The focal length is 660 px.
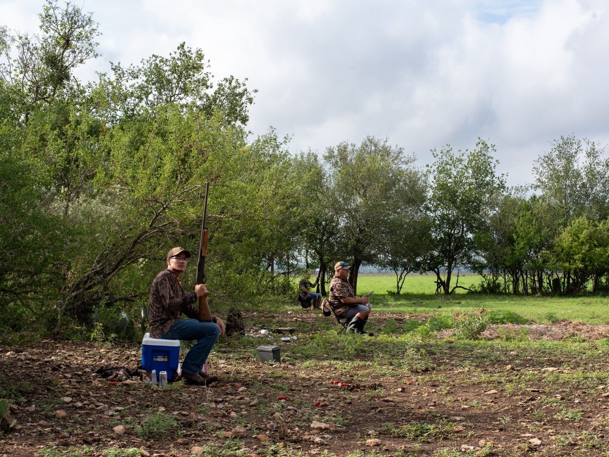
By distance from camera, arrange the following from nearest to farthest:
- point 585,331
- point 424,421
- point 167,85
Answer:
point 424,421 → point 585,331 → point 167,85

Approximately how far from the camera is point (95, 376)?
8589mm

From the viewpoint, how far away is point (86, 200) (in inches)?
578

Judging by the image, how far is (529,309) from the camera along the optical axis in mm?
23961

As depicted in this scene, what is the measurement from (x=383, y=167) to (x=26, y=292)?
28.8m

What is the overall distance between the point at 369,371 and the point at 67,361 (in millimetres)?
4474

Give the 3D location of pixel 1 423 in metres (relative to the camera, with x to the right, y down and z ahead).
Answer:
(-2.70, 1.74, 5.89)

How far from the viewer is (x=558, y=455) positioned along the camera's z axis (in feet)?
18.0

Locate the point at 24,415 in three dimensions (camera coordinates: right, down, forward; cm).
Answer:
(-277, 185, 653)

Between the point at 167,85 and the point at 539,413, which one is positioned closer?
the point at 539,413

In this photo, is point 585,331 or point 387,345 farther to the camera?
point 585,331

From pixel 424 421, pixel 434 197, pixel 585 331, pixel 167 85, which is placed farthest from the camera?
pixel 434 197

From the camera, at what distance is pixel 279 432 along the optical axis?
6.20 m

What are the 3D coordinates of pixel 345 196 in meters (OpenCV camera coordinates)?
(2.20, -1.70, 35.20)

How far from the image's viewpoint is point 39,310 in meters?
9.22

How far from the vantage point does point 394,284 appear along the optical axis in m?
62.7

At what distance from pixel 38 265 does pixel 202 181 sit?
4421 mm

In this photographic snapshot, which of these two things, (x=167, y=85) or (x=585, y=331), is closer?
(x=585, y=331)

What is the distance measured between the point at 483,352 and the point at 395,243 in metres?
24.1

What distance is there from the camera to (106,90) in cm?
1904

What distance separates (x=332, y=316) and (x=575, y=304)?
44.2 ft

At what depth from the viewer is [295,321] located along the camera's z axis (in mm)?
18187

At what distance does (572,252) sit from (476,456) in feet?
114
